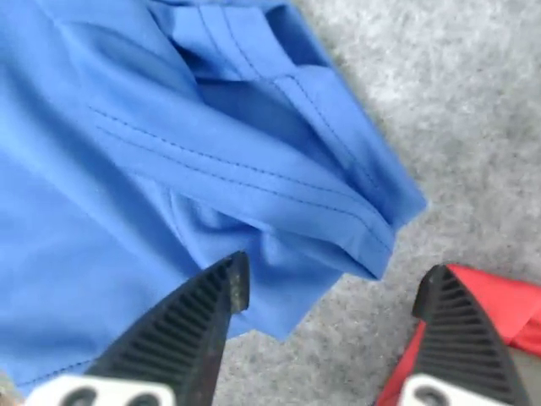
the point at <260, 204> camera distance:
5 inches.
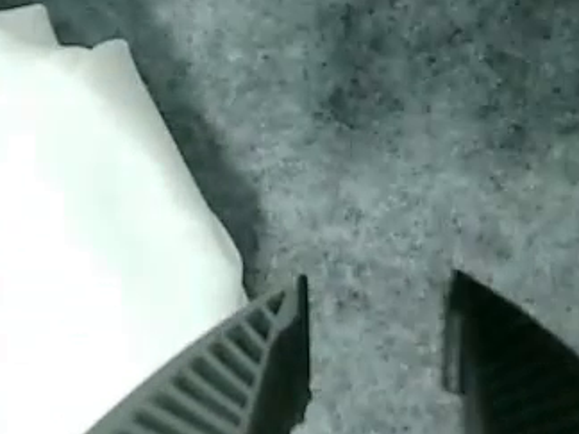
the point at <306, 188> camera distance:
6 inches.
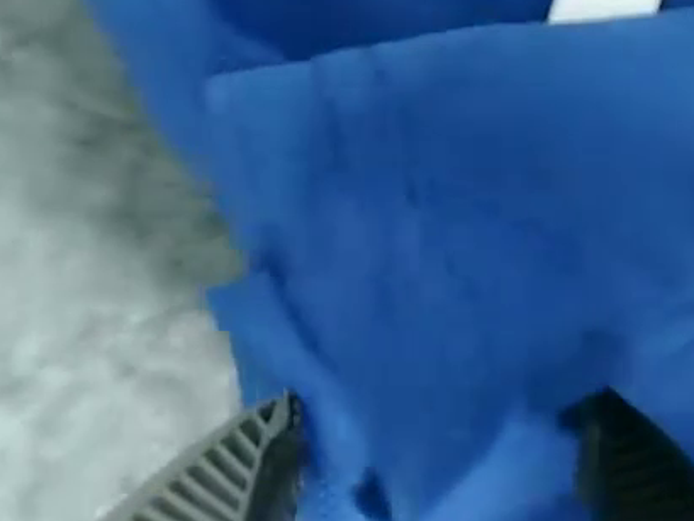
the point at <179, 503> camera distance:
4 inches.
